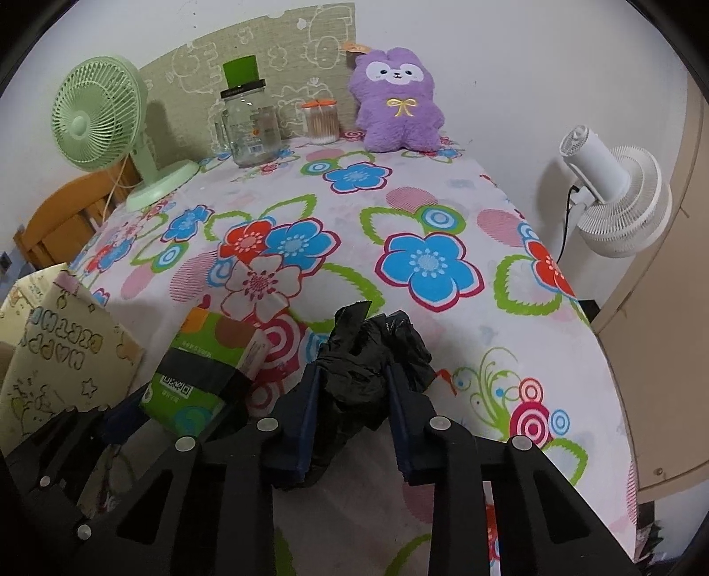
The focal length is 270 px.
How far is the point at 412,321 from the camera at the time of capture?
0.170 meters

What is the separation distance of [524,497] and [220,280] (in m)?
0.237

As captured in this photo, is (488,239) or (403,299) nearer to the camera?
(403,299)

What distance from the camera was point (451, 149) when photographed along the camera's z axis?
1.218 feet

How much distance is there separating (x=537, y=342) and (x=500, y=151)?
21.17 inches

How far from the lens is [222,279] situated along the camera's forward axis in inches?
8.35

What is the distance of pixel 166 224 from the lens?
0.300m

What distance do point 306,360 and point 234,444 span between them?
0.092 meters

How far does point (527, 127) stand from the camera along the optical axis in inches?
16.55

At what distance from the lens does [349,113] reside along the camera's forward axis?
0.440 metres

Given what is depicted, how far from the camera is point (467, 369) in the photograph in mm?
146

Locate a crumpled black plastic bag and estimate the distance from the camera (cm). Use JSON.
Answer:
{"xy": [368, 368], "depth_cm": 11.7}

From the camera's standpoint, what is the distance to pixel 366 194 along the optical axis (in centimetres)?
27.8

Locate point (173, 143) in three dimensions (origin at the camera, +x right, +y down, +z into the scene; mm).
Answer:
(-406, -365, 442)

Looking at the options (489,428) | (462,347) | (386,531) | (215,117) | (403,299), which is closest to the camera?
(386,531)

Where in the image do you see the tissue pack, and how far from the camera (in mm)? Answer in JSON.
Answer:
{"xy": [200, 368], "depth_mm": 123}

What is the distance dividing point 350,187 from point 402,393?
256 mm

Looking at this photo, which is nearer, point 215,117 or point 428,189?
point 428,189

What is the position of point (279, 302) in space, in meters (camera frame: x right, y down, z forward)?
(-0.052, -0.001, 0.190)
